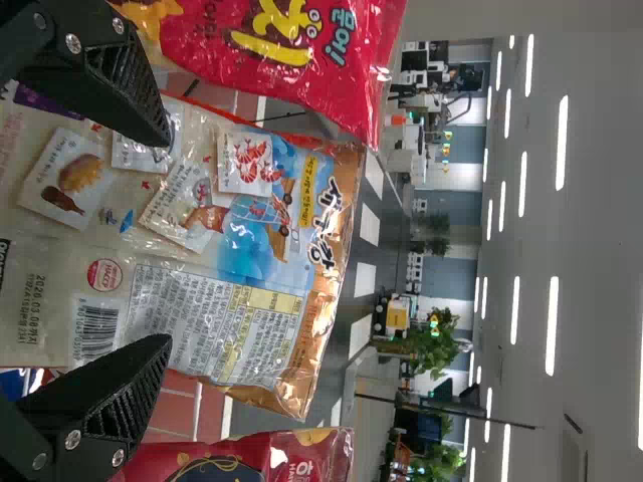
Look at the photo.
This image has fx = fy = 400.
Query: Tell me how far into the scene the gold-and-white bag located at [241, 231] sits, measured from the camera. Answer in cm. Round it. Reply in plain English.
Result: It's roughly 21 cm from the lens.
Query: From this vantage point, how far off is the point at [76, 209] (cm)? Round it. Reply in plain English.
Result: Approximately 18 cm.
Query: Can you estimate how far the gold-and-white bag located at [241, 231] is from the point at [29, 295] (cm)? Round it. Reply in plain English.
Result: My estimate is 10 cm.
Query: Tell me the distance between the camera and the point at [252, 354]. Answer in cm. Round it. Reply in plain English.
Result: The camera is 21 cm from the point at [252, 354].
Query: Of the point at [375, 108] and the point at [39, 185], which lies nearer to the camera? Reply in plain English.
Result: Going with the point at [39, 185].
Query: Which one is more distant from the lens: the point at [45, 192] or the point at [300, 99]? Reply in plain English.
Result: That's the point at [300, 99].
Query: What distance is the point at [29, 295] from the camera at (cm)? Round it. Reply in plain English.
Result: Around 17 cm.
